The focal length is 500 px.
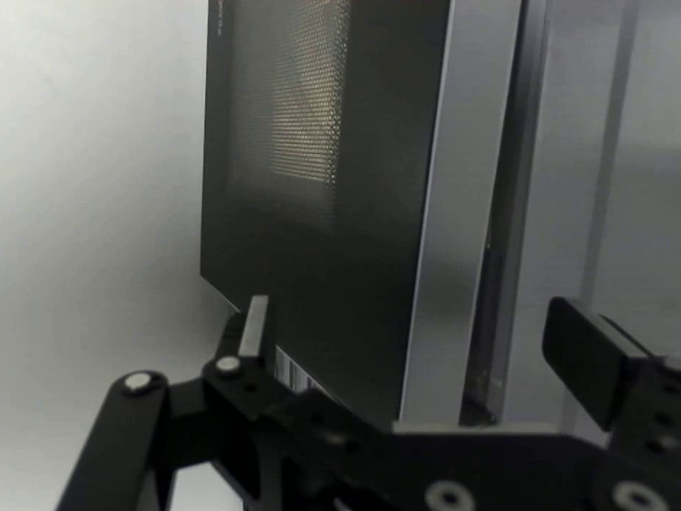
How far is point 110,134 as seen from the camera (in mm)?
323

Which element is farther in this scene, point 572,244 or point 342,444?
point 572,244

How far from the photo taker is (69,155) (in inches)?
12.34

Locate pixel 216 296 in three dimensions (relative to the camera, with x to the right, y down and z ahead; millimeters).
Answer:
(-98, 32, 388)

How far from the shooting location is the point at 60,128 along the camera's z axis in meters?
0.308

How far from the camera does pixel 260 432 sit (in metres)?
0.095

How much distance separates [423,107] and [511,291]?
7.3 cm

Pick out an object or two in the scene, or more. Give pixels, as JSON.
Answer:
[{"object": "fine-dotted mesh", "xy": [307, 100]}]

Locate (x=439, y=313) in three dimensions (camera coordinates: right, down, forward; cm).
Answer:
(3.2, 1.9, 16.4)

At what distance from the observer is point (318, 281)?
0.212 m

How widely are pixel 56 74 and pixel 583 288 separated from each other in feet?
1.038

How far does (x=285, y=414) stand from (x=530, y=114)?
12.9 cm

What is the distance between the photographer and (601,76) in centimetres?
17.7

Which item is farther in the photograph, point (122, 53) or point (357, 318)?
point (122, 53)

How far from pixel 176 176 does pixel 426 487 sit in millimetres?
319

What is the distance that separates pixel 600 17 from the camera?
0.560 ft

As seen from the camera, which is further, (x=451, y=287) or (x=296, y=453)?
(x=451, y=287)

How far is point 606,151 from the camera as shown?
187 millimetres
